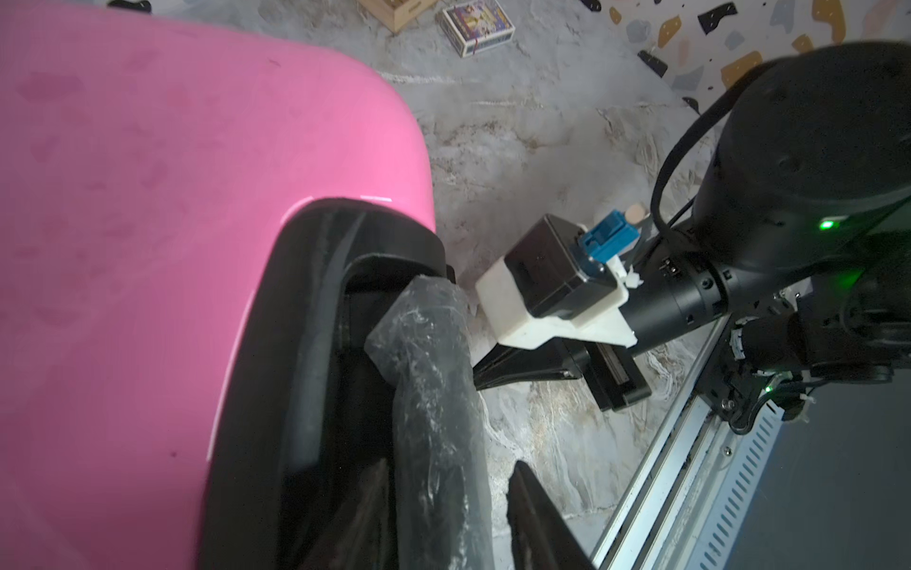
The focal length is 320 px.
(1) In the image seen by the wrist camera, must the arm shift upward or downward to aim at the plastic-wrapped black handle at (432, 369)?
Solution: up
